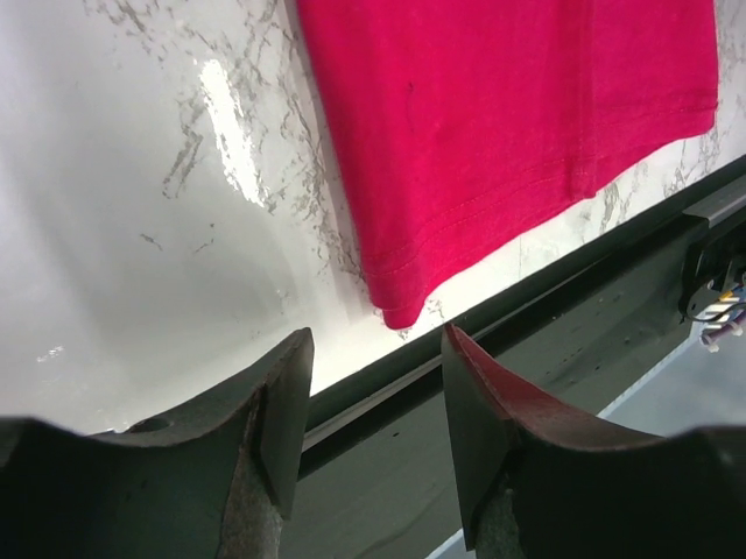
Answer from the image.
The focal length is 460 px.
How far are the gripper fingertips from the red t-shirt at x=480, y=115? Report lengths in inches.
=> 3.6 in
